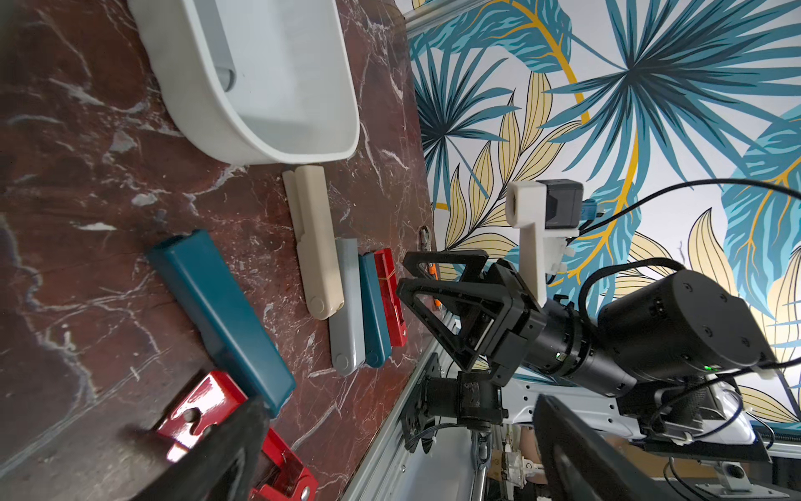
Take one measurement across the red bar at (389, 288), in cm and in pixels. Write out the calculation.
Actual size ~ 14.5 cm
Edge pixels: (382, 249), (400, 346)
Size in pixels = sqrt((400 - 382)**2 + (346 - 249)**2) = 99 px
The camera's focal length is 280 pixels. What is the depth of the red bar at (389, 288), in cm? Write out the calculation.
Distance from the camera = focal length * actual size / size in pixels = 280 * 14.5 / 99 = 41.0 cm
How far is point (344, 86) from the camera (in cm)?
28.6
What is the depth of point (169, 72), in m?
0.170
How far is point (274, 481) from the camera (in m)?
0.236
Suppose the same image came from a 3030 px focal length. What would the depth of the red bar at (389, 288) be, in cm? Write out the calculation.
Distance from the camera = focal length * actual size / size in pixels = 3030 * 14.5 / 99 = 443.8 cm
